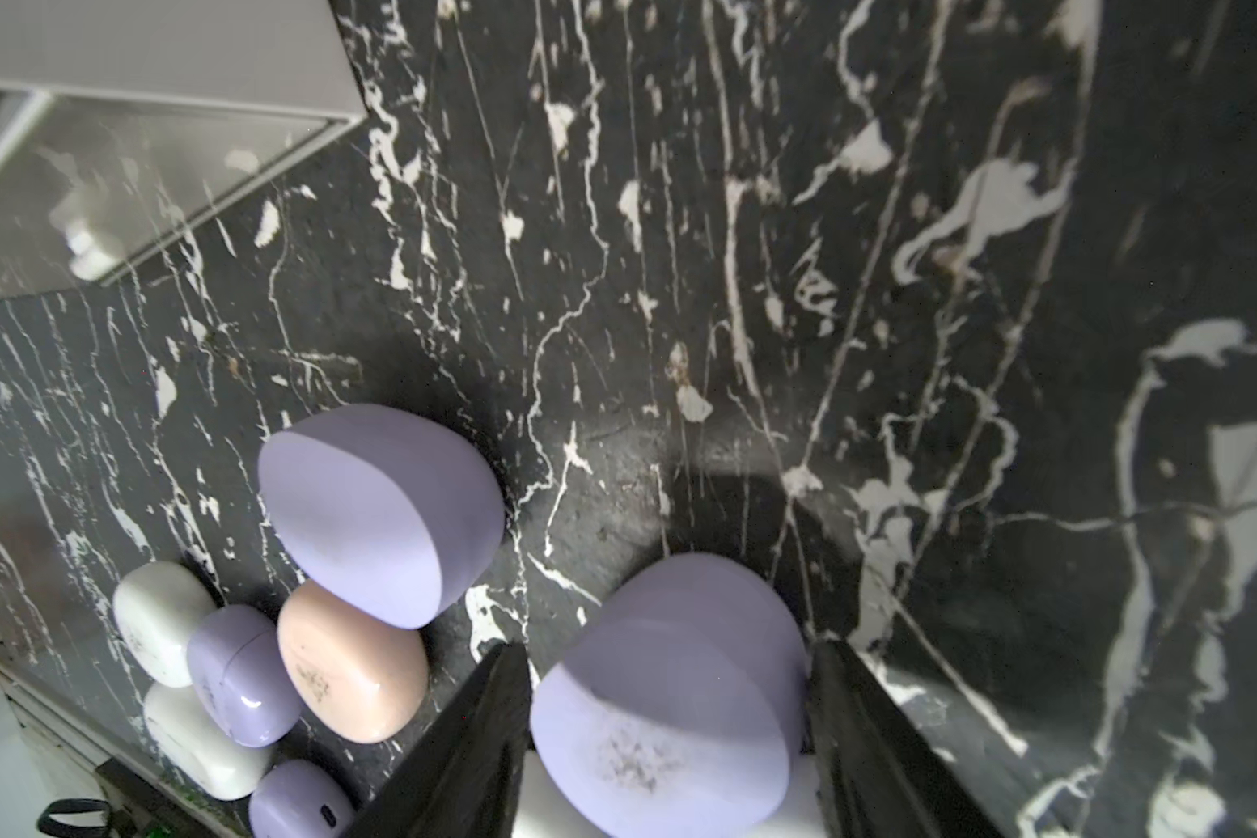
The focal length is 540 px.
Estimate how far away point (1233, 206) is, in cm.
6.5
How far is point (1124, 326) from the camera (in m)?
0.072
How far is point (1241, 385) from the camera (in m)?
0.069
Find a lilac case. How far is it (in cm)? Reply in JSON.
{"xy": [249, 698], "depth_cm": 18.9}
